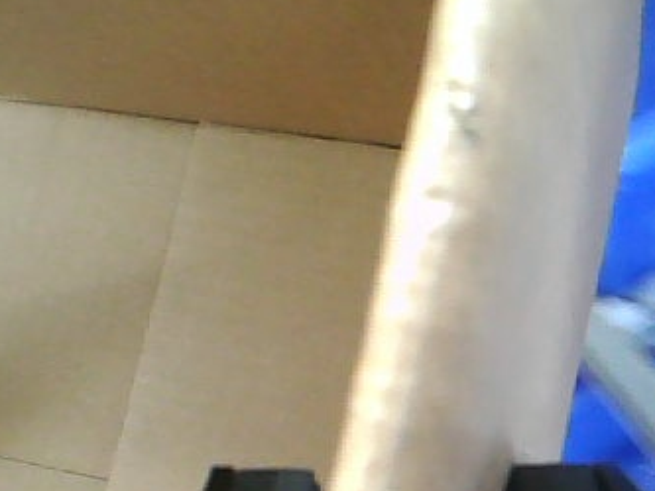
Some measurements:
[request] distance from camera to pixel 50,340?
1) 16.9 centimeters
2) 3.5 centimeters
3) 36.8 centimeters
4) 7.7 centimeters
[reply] 3) 36.8 centimeters
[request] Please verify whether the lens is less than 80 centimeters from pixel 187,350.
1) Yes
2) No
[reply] 1) Yes
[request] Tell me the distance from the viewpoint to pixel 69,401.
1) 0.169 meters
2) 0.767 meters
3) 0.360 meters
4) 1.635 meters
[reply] 3) 0.360 meters
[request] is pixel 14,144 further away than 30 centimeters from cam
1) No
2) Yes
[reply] 2) Yes
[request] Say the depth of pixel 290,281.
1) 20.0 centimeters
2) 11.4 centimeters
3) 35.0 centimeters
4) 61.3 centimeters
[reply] 3) 35.0 centimeters
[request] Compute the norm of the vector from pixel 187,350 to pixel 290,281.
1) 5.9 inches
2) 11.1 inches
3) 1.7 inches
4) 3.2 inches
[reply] 3) 1.7 inches
